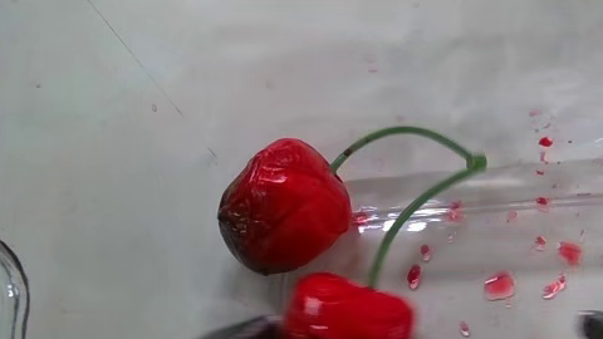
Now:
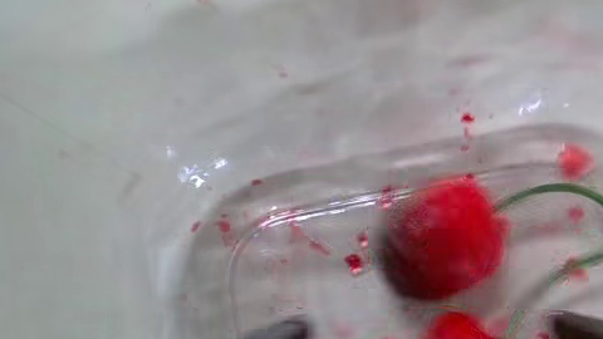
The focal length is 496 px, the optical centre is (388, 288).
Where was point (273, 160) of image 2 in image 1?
[346, 168]
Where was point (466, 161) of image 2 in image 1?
[540, 185]
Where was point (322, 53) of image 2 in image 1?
[406, 77]
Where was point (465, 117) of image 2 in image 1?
[542, 142]
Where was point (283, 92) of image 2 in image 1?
[364, 108]
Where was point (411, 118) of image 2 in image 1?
[488, 141]
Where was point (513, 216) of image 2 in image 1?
[584, 243]
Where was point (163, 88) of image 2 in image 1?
[253, 96]
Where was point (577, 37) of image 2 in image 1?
out of view
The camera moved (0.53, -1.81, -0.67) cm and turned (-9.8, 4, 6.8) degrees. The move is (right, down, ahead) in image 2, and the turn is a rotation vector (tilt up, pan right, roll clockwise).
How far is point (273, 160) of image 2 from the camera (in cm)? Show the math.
In image 1: (346, 168)
Lens distortion: small
Without the rotation = (346, 168) rotated by (9.8, -4, -6.8) degrees = (287, 80)
Shift in y = 80 - 160 = -80 px
Pixels from centre = 80 - 288 = -208 px
Depth = (focal length * move down - pixels from centre * move ahead) / shift = (496 * (-1.81) - (-208) * (-0.67)) / (-80) = (-897.76 - 139.36) / (-80) = -1037.12 / (-80) = 13.0 cm
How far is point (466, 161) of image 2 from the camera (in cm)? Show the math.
In image 1: (540, 185)
Lens distortion: small
Without the rotation = (540, 185) rotated by (9.8, -4, -6.8) degrees = (491, 79)
Shift in y = 79 - 161 = -82 px
Pixels from centre = 79 - 288 = -209 px
Depth = (focal length * move down - pixels from centre * move ahead) / shift = (496 * (-1.81) - (-209) * (-0.67)) / (-82) = (-897.76 - 140.03) / (-82) = -1037.79 / (-82) = 12.7 cm
